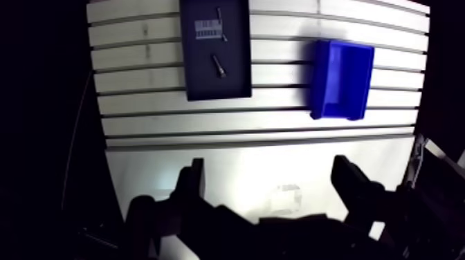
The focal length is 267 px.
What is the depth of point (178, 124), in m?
0.555
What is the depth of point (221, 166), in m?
0.586
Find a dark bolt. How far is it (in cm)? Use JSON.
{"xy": [219, 65], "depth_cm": 49.5}
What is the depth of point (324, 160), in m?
0.598
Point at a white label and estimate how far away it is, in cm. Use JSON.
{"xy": [207, 29], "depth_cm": 47.4}
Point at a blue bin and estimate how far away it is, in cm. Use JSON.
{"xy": [338, 79], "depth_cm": 53.0}
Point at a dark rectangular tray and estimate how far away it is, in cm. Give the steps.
Position in the image: (207, 83)
Opposite edges: (182, 50), (250, 47)
Apparent size = sqrt((250 - 182)^2 + (50 - 47)^2) = 68 px
Physical size: about 12.8 cm
Distance from the camera = focal length * physical size / apparent size = 267 * 12.8 / 68 = 50.3 cm
